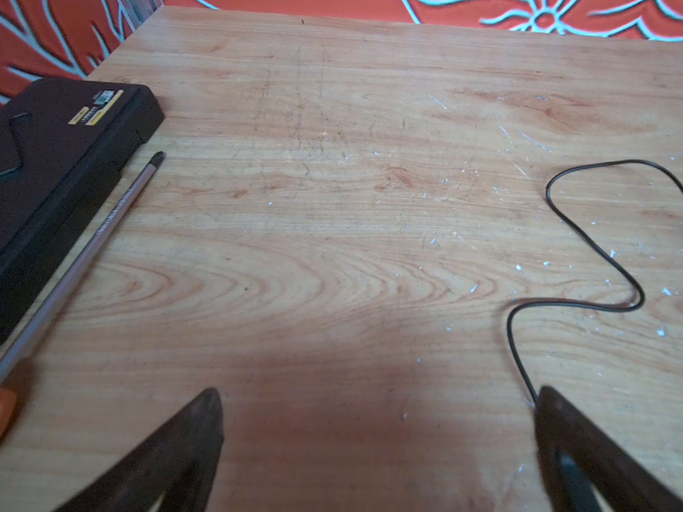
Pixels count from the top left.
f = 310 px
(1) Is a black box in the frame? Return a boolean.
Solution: true
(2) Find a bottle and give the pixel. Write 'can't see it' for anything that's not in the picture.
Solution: can't see it
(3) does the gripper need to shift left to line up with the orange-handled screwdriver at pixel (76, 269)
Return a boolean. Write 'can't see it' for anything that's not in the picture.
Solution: true
